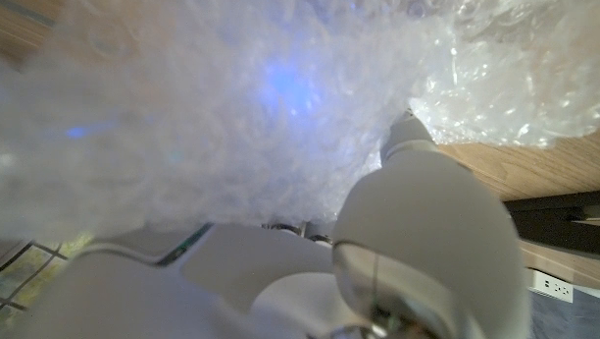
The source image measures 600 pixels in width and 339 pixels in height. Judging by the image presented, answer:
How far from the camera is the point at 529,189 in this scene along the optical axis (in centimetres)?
21.8

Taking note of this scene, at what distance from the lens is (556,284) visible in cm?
55.3

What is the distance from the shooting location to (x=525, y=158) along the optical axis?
18.0 cm

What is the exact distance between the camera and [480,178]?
9.09 inches

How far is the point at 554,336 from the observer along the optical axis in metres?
0.576

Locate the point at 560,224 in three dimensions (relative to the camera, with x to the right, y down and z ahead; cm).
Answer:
(26.0, 5.1, 20.8)

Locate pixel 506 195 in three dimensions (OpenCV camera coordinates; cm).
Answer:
(23.9, 2.8, 24.5)

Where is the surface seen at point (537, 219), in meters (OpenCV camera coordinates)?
(0.257, 0.050, 0.226)

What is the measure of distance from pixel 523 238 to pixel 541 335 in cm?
64.9

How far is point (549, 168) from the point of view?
0.180 meters

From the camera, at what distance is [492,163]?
0.202 meters

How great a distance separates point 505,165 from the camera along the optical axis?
196 millimetres

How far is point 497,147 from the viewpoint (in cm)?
17.9
